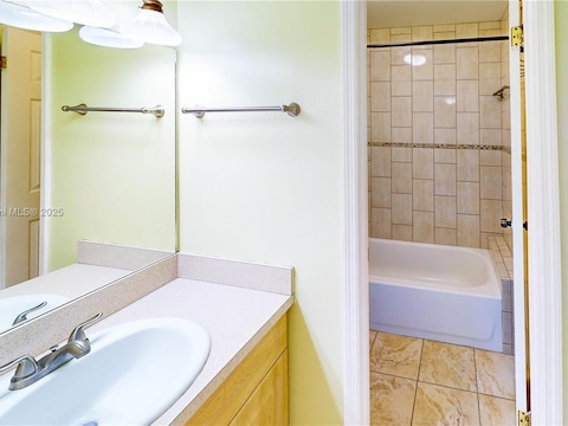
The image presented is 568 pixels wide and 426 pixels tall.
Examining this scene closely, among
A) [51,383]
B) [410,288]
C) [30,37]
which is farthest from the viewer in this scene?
[410,288]

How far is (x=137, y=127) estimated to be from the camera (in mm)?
1507

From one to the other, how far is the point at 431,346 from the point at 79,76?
8.31 ft

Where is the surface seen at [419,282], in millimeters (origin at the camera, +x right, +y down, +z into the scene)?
(1109, 566, 3011)

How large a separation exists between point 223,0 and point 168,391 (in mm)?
1383

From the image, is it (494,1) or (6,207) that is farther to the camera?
(494,1)

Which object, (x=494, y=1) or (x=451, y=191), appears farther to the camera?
(x=451, y=191)

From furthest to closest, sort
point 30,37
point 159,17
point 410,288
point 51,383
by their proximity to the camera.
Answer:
point 410,288 > point 159,17 > point 30,37 > point 51,383

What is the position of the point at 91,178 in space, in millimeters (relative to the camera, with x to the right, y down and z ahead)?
(-681, -123, 1326)

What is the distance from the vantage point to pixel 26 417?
81cm

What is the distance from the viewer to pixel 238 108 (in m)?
1.43

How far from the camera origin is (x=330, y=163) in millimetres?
1331

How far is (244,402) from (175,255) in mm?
713

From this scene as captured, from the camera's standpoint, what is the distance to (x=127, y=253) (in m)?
1.45

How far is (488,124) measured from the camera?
325 cm

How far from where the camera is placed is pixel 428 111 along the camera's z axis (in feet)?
11.3

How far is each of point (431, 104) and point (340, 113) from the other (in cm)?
251

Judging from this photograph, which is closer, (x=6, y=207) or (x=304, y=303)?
(x=6, y=207)

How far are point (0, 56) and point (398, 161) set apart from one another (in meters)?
3.21

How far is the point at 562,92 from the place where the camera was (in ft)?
3.72

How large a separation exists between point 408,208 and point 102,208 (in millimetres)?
2924

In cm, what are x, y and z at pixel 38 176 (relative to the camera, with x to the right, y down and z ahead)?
(-71, -10, 109)

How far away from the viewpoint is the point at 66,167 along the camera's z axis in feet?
3.93
